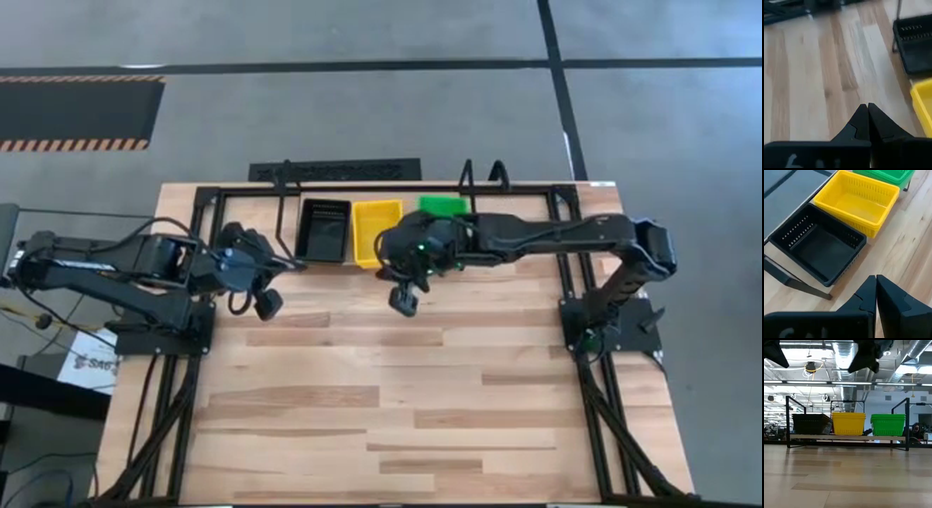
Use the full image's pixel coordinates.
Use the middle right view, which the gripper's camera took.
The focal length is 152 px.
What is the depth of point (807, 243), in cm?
34.6
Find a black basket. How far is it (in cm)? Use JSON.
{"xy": [820, 249], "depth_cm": 34.1}
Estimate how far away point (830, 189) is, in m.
0.346
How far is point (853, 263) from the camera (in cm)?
37.5
